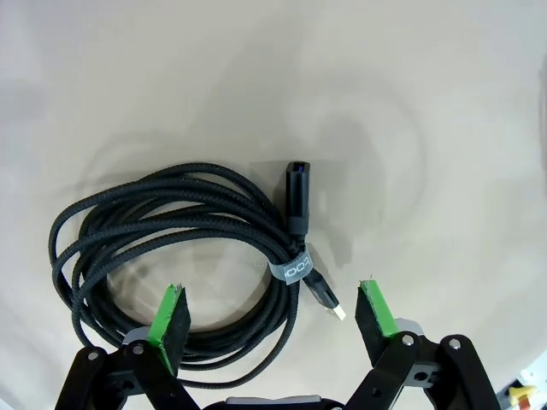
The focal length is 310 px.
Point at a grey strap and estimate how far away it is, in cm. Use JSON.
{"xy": [291, 268], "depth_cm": 13.9}
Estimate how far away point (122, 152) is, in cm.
13.0
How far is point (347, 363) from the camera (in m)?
0.20
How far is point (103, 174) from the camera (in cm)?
13.2
